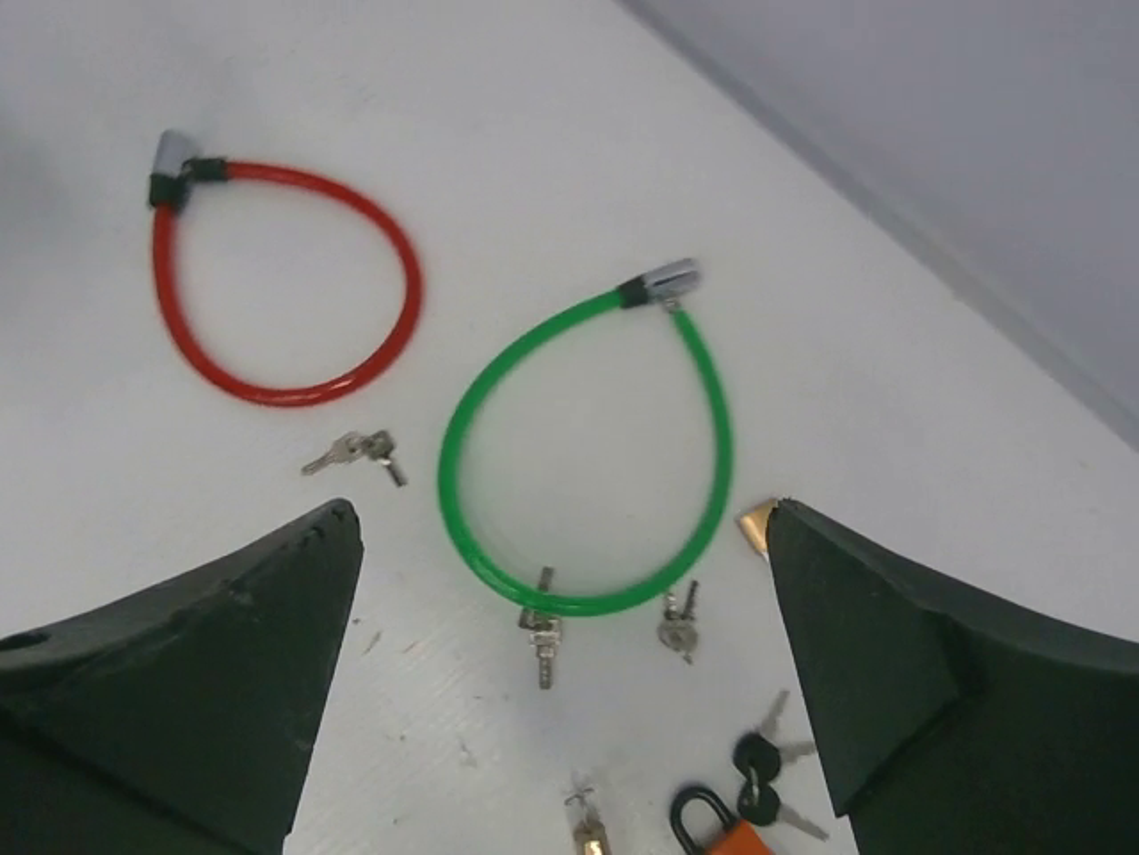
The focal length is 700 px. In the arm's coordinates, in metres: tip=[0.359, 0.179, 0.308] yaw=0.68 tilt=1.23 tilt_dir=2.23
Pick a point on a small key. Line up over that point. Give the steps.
Small key: at (760, 806)
Spot straight below the gripper: (547, 624)
Error right in the image ≈ 0.121 m
Error up in the image ≈ -0.099 m
Image right, in the arm's axes = (cos(yaw), sin(yaw)) = (cos(0.68), sin(0.68)) = (0.778, 0.629)
Image up, in the arm's axes = (-sin(yaw), cos(yaw)) = (-0.629, 0.778)
Move = error right · image right + error up · image up = 0.121 · (0.778, 0.629) + (-0.099) · (-0.629, 0.778) = (0.156, -0.001) m
Target = tip + move = (0.359, 0.179) + (0.156, -0.001) = (0.515, 0.178) m
Length of the move = √(0.156² + (-0.001)²) = 0.156 m
Lined up before the move (within 0.02 m)? 0.156 ≥ 0.02, so no
